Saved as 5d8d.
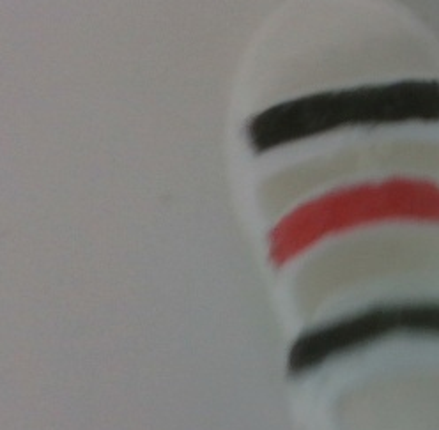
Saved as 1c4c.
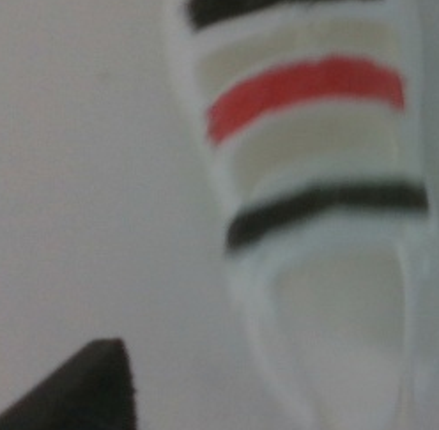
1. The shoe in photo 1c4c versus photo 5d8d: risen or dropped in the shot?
Risen
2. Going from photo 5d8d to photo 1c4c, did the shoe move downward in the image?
No
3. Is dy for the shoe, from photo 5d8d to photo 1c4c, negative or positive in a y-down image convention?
Negative
